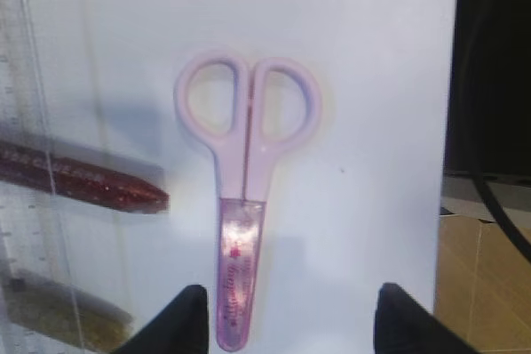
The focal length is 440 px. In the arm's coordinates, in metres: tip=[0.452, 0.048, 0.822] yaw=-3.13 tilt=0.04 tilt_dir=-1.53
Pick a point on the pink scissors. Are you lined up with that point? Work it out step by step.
Pink scissors: at (242, 232)
Spot straight below the gripper: (290, 228)
Error right in the image ≈ -0.019 m
Error up in the image ≈ 0.001 m
Image right, in the arm's axes = (cos(yaw), sin(yaw)) = (cos(-3.13), sin(-3.13)) = (-1.000, -0.012)
Image up, in the arm's axes = (-sin(yaw), cos(yaw)) = (0.012, -1.000)
Move = error right · image right + error up · image up = -0.019 · (-1.000, -0.012) + 0.001 · (0.012, -1.000) = (0.019, -0.001) m
Goal = tip + move = (0.452, 0.048) + (0.019, -0.001) = (0.471, 0.047) m
Distance to move = √(0.019² + (-0.001)²) = 0.019 m
Lined up (within 0.02 m)? 0.019 < 0.02, so yes
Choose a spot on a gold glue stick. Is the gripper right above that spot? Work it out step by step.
Gold glue stick: at (62, 311)
Spot straight below the gripper: (290, 228)
Error right in the image ≈ -0.089 m
Error up in the image ≈ -0.030 m
Image right, in the arm's axes = (cos(yaw), sin(yaw)) = (cos(-3.13), sin(-3.13)) = (-1.000, -0.012)
Image up, in the arm's axes = (-sin(yaw), cos(yaw)) = (0.012, -1.000)
Move = error right · image right + error up · image up = -0.089 · (-1.000, -0.012) + (-0.030) · (0.012, -1.000) = (0.089, 0.031) m
Goal = tip + move = (0.452, 0.048) + (0.089, 0.031) = (0.541, 0.079) m
Distance to move = √(0.089² + 0.031²) = 0.094 m
Lined up (within 0.02 m)? 0.094 ≥ 0.02, so no
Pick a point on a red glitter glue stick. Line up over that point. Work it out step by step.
Red glitter glue stick: at (85, 174)
Spot straight below the gripper: (290, 228)
Error right in the image ≈ -0.074 m
Error up in the image ≈ 0.026 m
Image right, in the arm's axes = (cos(yaw), sin(yaw)) = (cos(-3.13), sin(-3.13)) = (-1.000, -0.012)
Image up, in the arm's axes = (-sin(yaw), cos(yaw)) = (0.012, -1.000)
Move = error right · image right + error up · image up = -0.074 · (-1.000, -0.012) + 0.026 · (0.012, -1.000) = (0.074, -0.025) m
Goal = tip + move = (0.452, 0.048) + (0.074, -0.025) = (0.526, 0.023) m
Distance to move = √(0.074² + (-0.025)²) = 0.078 m
Lined up to begin with (within 0.02 m)? 0.078 ≥ 0.02, so no
